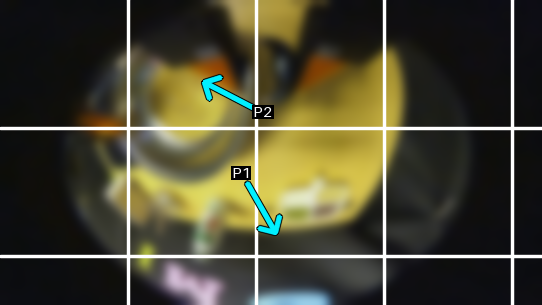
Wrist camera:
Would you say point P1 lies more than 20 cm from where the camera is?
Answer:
Yes.
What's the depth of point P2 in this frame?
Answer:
The depth is 16.2 cm.
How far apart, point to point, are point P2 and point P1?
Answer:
Around 55.7 cm.
